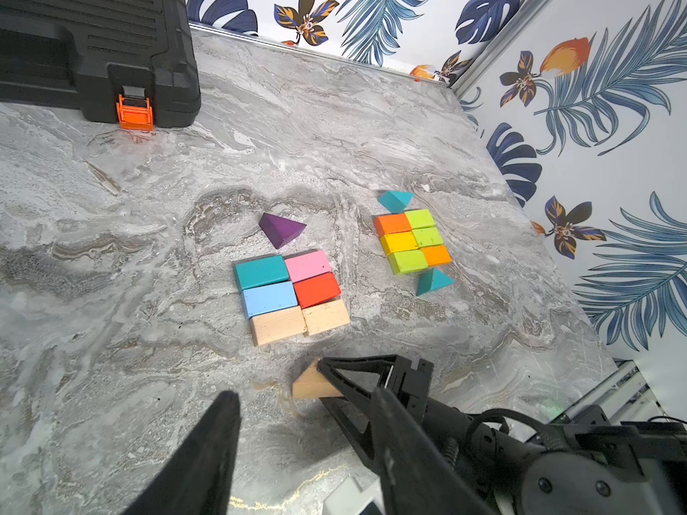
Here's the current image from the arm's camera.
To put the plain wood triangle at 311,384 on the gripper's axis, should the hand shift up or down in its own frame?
Down.
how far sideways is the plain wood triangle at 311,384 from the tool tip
Right: 0.4 centimetres.
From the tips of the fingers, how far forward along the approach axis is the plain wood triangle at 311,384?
Around 14.3 centimetres.
